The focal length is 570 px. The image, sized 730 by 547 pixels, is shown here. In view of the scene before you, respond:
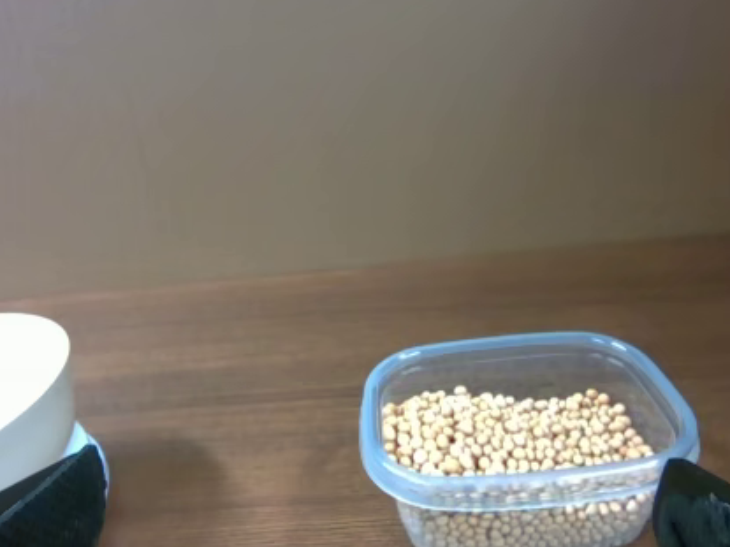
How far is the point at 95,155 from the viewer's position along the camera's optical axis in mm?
583

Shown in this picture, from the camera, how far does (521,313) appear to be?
0.51m

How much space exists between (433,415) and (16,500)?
0.26m

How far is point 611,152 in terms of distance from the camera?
58.5cm

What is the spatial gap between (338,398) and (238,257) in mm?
263

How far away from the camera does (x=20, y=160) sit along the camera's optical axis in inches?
22.99

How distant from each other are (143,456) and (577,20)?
0.53 meters

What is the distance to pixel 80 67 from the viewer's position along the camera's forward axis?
21.50 inches

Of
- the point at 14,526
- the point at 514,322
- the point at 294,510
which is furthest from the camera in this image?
the point at 514,322

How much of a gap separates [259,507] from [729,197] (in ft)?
1.89

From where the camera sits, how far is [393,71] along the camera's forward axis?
1.800 feet

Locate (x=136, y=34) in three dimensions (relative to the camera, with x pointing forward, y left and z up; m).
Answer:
(0.534, 0.212, 0.222)

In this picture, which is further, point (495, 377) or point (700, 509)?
point (495, 377)

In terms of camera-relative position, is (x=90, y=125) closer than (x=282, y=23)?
No

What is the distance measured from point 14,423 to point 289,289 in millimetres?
350

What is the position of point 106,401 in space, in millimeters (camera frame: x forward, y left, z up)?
(450, 202, -101)

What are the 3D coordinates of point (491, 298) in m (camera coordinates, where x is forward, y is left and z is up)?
(0.539, -0.121, -0.024)

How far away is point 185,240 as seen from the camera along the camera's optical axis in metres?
0.62

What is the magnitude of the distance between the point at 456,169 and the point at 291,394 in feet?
0.97

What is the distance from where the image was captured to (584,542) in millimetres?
268

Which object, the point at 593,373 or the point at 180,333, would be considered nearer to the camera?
the point at 593,373

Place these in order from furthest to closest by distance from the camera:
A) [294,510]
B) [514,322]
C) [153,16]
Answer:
[153,16], [514,322], [294,510]

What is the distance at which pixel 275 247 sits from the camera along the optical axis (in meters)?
0.63
